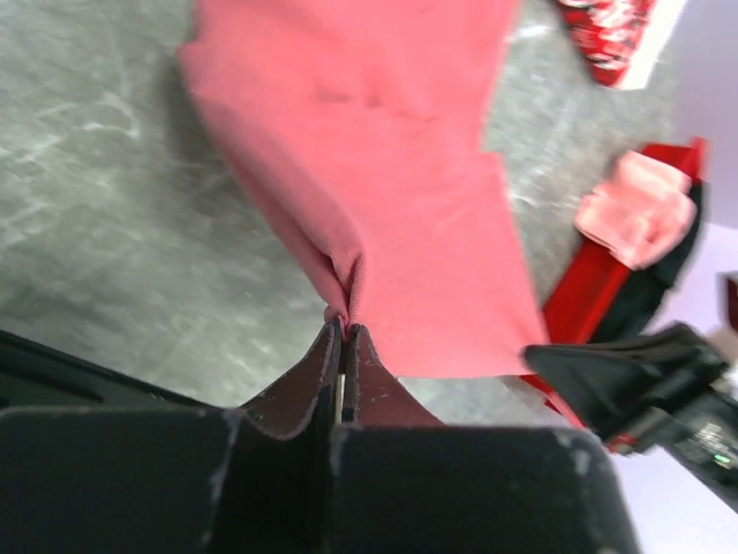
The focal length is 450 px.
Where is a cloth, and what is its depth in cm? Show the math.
Pixel: (639, 212)
Endpoints: (610, 248), (672, 166)
Size in the image = sqrt((672 - 610)^2 + (248 - 166)^2) = 103 px
True size ≈ 14.2 cm
Distance from the camera = focal length * true size / size in the image = 450 * 14.2 / 103 = 62.0 cm
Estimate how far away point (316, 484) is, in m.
0.058
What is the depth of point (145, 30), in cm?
21.6
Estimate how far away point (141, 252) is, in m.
0.254
